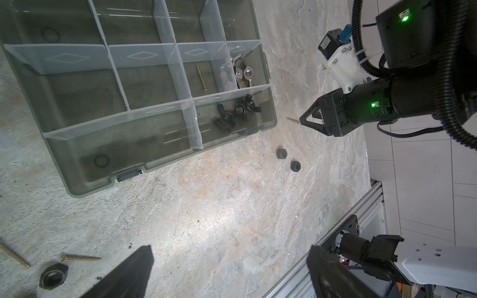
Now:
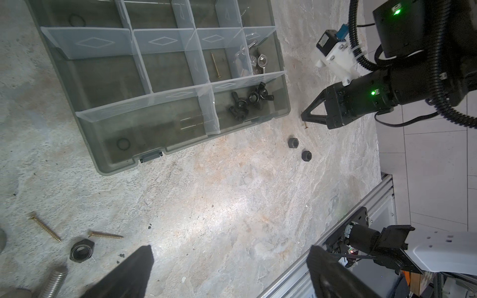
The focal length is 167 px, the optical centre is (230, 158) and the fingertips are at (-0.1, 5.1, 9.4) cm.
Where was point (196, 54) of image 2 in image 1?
[178, 68]
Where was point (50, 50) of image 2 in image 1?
[16, 67]
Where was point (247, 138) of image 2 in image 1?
[234, 150]
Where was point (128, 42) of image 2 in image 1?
[106, 57]
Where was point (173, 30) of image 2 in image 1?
[153, 45]
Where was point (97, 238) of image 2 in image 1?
[71, 261]
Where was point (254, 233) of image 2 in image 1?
[243, 246]
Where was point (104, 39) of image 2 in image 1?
[78, 55]
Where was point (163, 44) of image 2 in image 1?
[143, 58]
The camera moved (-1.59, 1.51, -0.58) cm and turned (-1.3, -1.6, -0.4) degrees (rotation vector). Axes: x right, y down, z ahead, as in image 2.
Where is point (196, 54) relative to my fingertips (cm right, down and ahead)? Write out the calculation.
In image 1: (178, 68)
Lens distortion: small
With the camera's turn undone = (178, 68) rotated by (1.3, 1.6, 0.4) degrees = (183, 63)
Shift in x = 183 - 196 = -13 px
Pixels from centre = 183 - 230 = -47 px
Depth = (focal length * move right - pixels from centre * move ahead) / shift = (167 * (-1.59) - (-47) * (-0.58)) / (-13) = (-265.53 - 27.26) / (-13) = -292.79 / (-13) = 22.5 cm
Right of the camera ~ -4.5 cm
Down from the camera ~ -13.2 cm
Offset = (right, down, depth) - fingertips = (-4.5, -13.2, 22.5) - (-0.1, 5.1, 9.4) = (-4.4, -18.3, 13.1) cm
Between the fingers? no
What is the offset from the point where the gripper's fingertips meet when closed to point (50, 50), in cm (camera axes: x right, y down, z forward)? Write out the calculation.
In image 1: (16, 67)
Lens distortion: small
With the camera's turn undone = (16, 67) rotated by (1.3, 1.6, 0.4) degrees = (26, 64)
Shift in x = 26 - 50 = -24 px
Pixels from centre = 26 - 230 = -204 px
Depth = (focal length * move right - pixels from centre * move ahead) / shift = (167 * (-1.59) - (-204) * (-0.58)) / (-24) = (-265.53 - 118.32) / (-24) = -383.85 / (-24) = 16.0 cm
Right of the camera ~ -17.2 cm
Down from the camera ~ -9.8 cm
Offset = (right, down, depth) - fingertips = (-17.2, -9.8, 16.0) - (-0.1, 5.1, 9.4) = (-17.1, -14.9, 6.6) cm
Between the fingers? no
